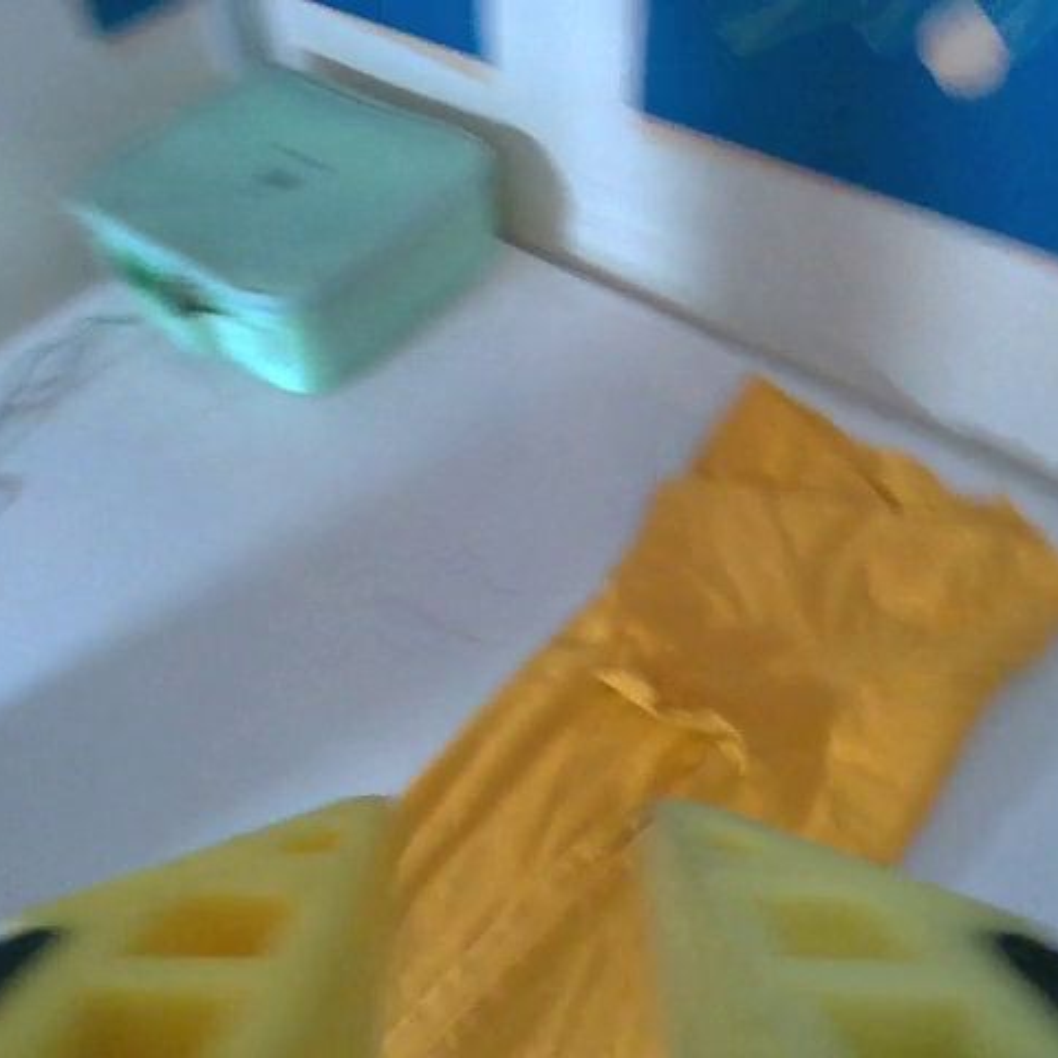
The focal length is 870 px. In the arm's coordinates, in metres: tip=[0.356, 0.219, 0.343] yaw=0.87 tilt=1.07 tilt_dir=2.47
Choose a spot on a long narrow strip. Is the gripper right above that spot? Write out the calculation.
Long narrow strip: pixel (803, 640)
Spot straight below the gripper: (562, 1050)
Gap right in the image ≈ 0.135 m
Gap up in the image ≈ 0.194 m
Image right, in the arm's axes = (cos(yaw), sin(yaw)) = (cos(0.87), sin(0.87)) = (0.645, 0.764)
Image up, in the arm's axes = (-sin(yaw), cos(yaw)) = (-0.764, 0.645)
Move = gap right × image right + gap up × image up = 0.135 × (0.645, 0.764) + 0.194 × (-0.764, 0.645) = (-0.061, 0.228) m
Target = tip + move = (0.356, 0.219) + (-0.061, 0.228) = (0.295, 0.447) m
Length of the move = √((-0.061)² + 0.228²) = 0.236 m
Lined up (within 0.02 m)? 0.236 ≥ 0.02, so no
